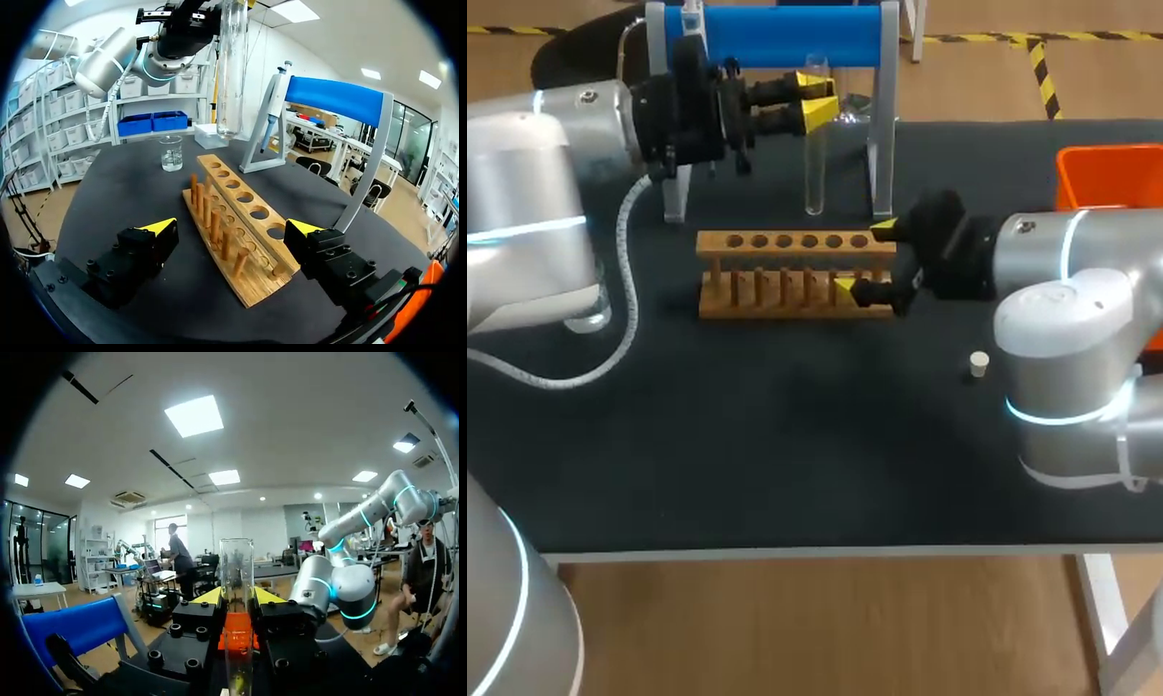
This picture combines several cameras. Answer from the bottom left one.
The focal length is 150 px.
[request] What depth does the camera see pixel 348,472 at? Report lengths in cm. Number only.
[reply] 284
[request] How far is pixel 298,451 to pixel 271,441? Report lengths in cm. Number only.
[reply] 59
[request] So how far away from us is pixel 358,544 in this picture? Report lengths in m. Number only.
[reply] 3.26
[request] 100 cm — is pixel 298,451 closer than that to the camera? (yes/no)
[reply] No
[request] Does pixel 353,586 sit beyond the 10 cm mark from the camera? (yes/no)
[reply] Yes
